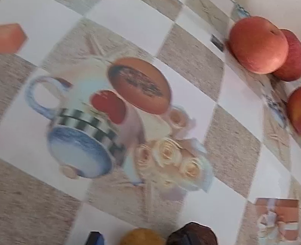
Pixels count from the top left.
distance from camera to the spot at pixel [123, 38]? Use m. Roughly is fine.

0.18 m

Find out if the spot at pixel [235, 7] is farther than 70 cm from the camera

no

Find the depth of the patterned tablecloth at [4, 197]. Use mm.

103 mm

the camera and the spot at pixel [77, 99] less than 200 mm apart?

yes

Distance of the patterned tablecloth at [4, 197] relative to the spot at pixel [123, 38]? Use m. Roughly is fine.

0.14 m

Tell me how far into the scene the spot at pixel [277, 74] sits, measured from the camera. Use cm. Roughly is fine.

31 cm

